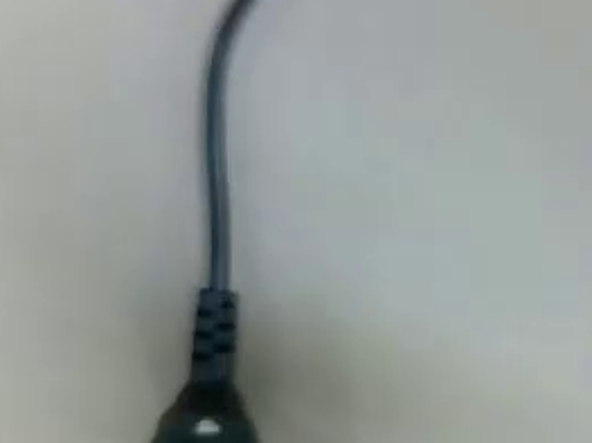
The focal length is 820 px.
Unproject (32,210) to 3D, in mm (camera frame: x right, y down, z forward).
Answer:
(-91, -4, 271)

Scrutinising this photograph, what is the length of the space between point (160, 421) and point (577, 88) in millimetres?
183

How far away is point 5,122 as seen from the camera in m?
0.271

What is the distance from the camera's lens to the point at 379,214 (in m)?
0.276

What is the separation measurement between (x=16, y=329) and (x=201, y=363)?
0.068 m

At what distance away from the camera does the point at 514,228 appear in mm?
278

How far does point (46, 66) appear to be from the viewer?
0.271m

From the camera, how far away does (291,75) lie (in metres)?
0.274

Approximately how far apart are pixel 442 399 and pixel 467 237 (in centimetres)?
5.7

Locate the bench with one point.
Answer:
[579,156]

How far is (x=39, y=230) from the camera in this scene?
10.69 inches

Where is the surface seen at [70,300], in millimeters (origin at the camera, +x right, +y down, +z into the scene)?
(-77, 26, 272)

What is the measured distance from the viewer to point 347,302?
275mm

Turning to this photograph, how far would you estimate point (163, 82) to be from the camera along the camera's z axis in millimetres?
273

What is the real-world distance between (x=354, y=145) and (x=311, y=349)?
2.79 inches
